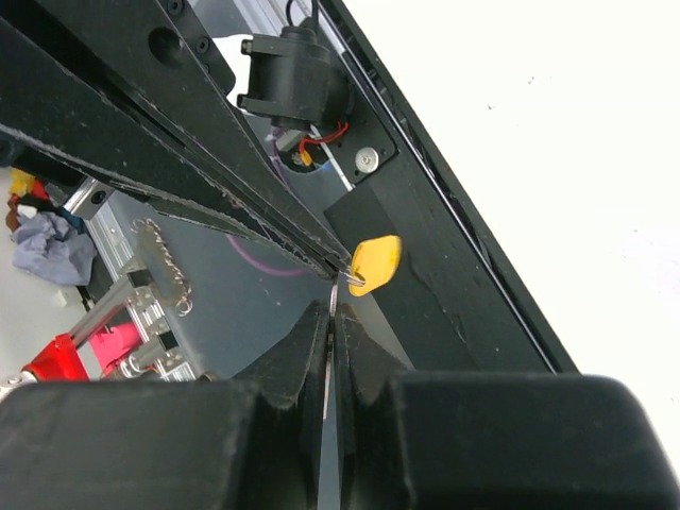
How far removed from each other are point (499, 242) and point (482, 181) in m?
0.066

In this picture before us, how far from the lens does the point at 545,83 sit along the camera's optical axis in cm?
39.0

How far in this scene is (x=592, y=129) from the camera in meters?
0.377

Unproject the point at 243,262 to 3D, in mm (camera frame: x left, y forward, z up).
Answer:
(135, 604, -14)

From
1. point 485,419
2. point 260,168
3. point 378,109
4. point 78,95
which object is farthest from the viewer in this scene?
point 378,109

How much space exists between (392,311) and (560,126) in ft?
0.858

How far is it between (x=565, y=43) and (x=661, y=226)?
18.5 cm

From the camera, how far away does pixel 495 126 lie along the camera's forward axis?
41.7cm

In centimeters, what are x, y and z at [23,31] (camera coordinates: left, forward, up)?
(6.3, 8.3, 4.5)

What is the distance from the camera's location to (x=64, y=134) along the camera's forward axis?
0.092 metres

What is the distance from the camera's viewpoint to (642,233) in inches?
14.55

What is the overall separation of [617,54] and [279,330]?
19.21 inches

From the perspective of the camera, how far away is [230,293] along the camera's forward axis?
0.628 metres

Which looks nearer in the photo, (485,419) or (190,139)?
(485,419)

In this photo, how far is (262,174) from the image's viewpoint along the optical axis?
11.7 cm

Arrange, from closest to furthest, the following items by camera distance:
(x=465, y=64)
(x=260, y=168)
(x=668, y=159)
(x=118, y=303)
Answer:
(x=260, y=168), (x=668, y=159), (x=465, y=64), (x=118, y=303)

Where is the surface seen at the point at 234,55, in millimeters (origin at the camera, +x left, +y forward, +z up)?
(92, 368, 175)

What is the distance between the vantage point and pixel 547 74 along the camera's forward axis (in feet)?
1.272

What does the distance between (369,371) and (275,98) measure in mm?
335

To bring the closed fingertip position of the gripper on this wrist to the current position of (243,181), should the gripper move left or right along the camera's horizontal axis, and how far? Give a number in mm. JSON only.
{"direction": "left", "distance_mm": 23}

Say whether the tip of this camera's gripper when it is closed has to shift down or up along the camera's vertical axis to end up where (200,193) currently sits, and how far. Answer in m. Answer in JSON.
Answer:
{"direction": "up", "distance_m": 0.035}

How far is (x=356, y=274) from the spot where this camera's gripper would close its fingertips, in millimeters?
15

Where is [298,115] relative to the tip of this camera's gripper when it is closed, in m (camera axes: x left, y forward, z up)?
(0.033, 0.224, 0.142)

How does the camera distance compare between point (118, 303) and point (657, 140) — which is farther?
point (118, 303)

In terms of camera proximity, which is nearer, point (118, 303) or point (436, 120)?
point (436, 120)

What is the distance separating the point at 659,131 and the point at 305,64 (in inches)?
12.17

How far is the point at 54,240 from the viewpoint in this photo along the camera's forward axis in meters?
2.021
